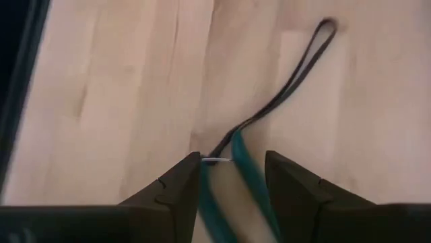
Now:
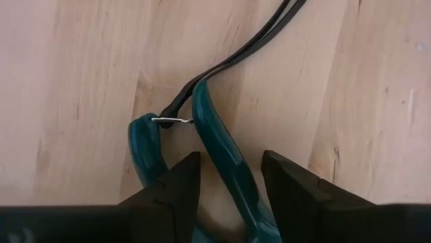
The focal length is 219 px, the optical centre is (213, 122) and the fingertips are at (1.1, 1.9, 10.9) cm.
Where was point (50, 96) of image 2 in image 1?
[132, 145]
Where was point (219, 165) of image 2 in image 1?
[255, 194]
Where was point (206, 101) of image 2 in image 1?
[241, 145]
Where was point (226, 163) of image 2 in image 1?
[262, 192]
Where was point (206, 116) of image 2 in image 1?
[242, 157]
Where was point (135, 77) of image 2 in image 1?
[189, 129]
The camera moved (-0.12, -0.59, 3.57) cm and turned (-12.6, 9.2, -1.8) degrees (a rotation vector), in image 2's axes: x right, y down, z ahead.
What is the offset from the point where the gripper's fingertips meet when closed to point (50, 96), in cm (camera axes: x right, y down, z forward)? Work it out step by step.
Same point in image 1: (132, 145)
Lens distortion: small
Without the rotation = (132, 145) rotated by (12.6, -9.2, 1.8) degrees = (89, 93)
Parallax in x = 89 - 50 = 39 px
Pixels from centre = 89 - 213 = -124 px
Depth = (focal length * move right - pixels from centre * move ahead) / parallax = (219 * (-0.12) - (-124) * 3.57) / 39 = (-26.28 - (-442.68)) / 39 = 416.4 / 39 = 10.7 cm
Right of the camera = (x - centre x) * depth / focal length = (50 - 213) * 10.7 / 219 = -8.0 cm
Down from the camera = (y - centre y) * depth / focal length = (96 - 122) * 10.7 / 219 = -1.3 cm
Offset = (right, down, depth) - fingertips = (-8.0, -1.3, 10.7) - (1.1, 1.9, 10.9) = (-9.1, -3.2, -0.2) cm
Between the fingers? no
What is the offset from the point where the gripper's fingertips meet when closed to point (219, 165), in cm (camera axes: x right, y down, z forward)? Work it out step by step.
Same point in image 1: (255, 194)
Lens distortion: small
Without the rotation = (255, 194) rotated by (12.6, -9.2, 1.8) degrees = (217, 143)
Parallax in y = 143 - 165 = -22 px
Pixels from centre = 143 - 122 = 21 px
Depth = (focal length * move down - pixels from centre * move ahead) / parallax = (219 * (-0.59) - 21 * 3.57) / (-22) = (-129.21 - 74.97) / (-22) = -204.18 / (-22) = 9.3 cm
Right of the camera = (x - centre x) * depth / focal length = (219 - 213) * 9.3 / 219 = 0.3 cm
Down from the camera = (y - centre y) * depth / focal length = (165 - 122) * 9.3 / 219 = 1.8 cm
Offset = (right, down, depth) - fingertips = (0.3, 1.8, 9.3) - (1.1, 1.9, 10.9) = (-0.8, -0.1, -1.6) cm
Between the fingers? yes
